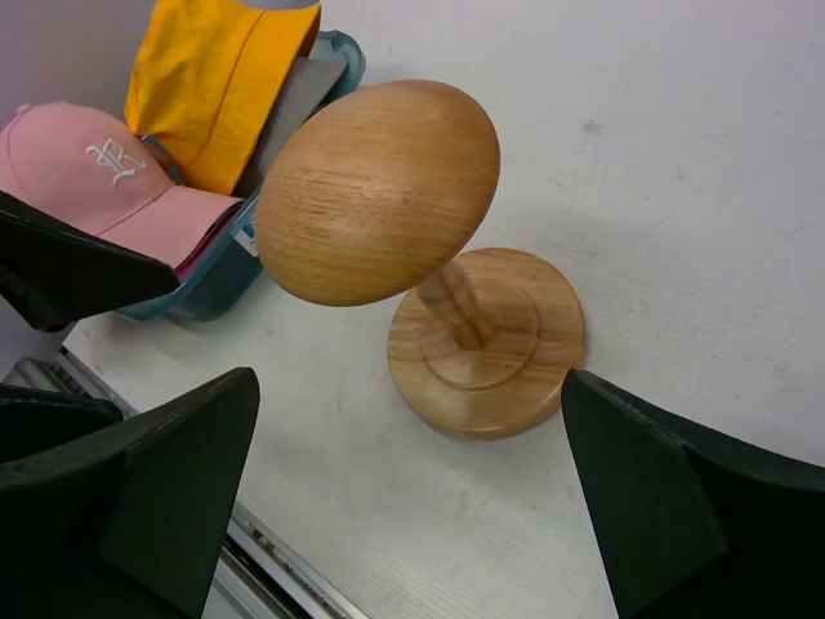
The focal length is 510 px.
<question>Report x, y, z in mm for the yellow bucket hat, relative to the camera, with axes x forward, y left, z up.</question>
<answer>[452, 177, 222]</answer>
